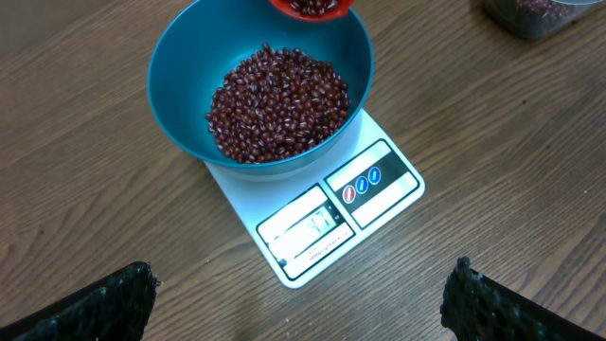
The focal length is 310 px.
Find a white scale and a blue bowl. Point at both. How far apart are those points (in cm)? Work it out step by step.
White scale: at (312, 211), depth ≈ 26.7 cm
Blue bowl: at (222, 28), depth ≈ 27.4 cm
Gap in the image plane ≈ 18.2 cm
Depth gap = 27.4 - 26.7 = 0.7 cm
Distance = √(gap in the image plane² + depth gap²) = √(18.2² + 0.7²) = 18.2 cm
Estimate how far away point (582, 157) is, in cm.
28.3
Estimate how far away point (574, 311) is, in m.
0.24
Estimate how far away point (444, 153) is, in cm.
29.5
